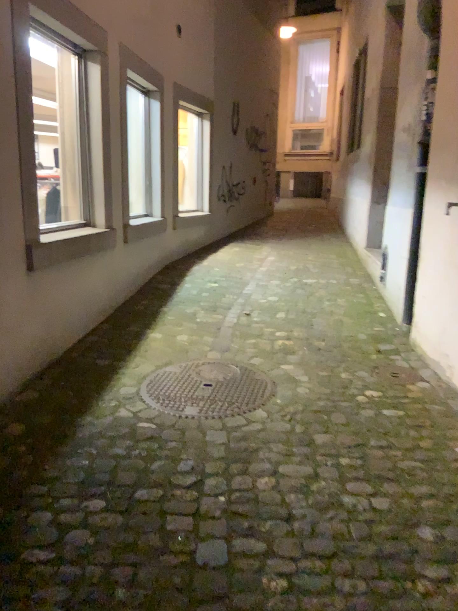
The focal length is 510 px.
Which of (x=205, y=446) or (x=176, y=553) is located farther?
(x=205, y=446)

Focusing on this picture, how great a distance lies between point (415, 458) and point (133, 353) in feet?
5.64

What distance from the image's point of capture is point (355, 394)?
2574mm

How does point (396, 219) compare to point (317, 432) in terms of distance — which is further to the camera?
point (396, 219)

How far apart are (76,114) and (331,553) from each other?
3.14 meters

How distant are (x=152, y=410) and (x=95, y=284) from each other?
1339 mm

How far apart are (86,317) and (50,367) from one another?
1.87 feet

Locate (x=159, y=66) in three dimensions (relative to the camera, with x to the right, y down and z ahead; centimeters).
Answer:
(-61, -208, 455)

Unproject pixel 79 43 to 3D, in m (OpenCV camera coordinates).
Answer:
(-0.91, -1.56, 3.09)

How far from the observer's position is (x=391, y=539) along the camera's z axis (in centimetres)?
160

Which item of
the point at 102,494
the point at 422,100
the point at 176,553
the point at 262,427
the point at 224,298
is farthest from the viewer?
the point at 224,298

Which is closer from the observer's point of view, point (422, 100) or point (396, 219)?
point (422, 100)

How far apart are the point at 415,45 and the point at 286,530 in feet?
10.8

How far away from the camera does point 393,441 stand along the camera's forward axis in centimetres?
215

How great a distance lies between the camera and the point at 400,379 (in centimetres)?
274

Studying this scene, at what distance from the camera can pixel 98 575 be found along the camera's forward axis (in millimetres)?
1484

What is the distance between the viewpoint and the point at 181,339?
131 inches

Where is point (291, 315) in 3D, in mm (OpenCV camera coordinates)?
(468, 121, 3773)

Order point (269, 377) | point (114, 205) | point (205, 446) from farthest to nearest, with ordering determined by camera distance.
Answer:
point (114, 205)
point (269, 377)
point (205, 446)

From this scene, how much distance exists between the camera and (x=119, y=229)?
3781mm

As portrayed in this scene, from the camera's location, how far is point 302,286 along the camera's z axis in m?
4.51

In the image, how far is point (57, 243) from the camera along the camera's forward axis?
9.50 ft

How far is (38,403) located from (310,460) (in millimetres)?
1329
